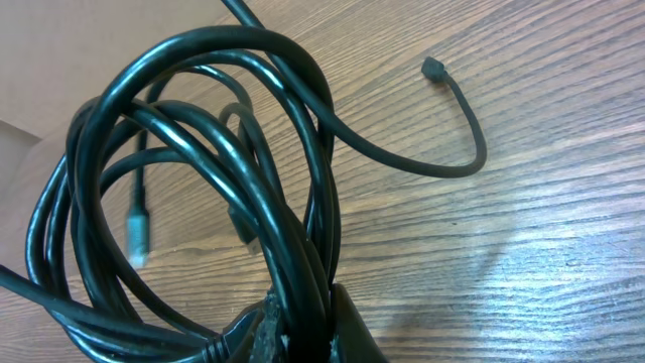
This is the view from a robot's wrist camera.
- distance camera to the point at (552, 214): 16.2 centimeters
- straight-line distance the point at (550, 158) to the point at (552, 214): 3.1 centimeters
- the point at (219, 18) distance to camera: 51.0 centimeters
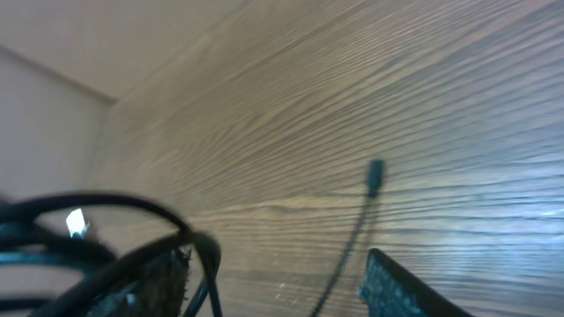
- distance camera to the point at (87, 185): 77.1 centimeters
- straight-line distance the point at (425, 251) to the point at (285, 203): 13.8 centimeters
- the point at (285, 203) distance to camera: 29.9 centimeters
